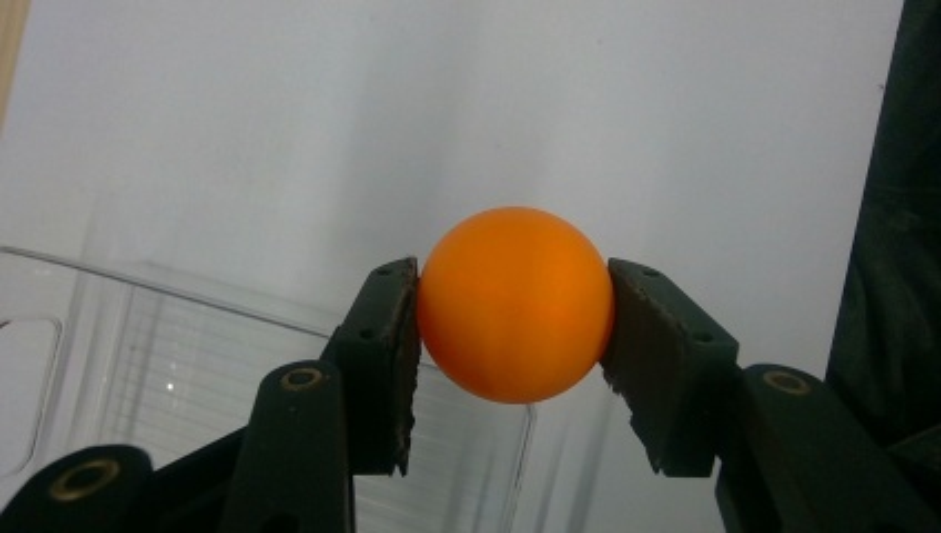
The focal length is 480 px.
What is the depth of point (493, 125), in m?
0.25
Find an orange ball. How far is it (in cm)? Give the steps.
Pixel: (513, 283)
Edges: (418, 305), (611, 305)
Size in the image = 611 − 418 = 193 px
True size ≈ 3.2 cm
Depth = focal length × true size ÷ size in the image = 480 × 3.2 ÷ 193 = 8.0 cm
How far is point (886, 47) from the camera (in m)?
0.22
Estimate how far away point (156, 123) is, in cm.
29.0
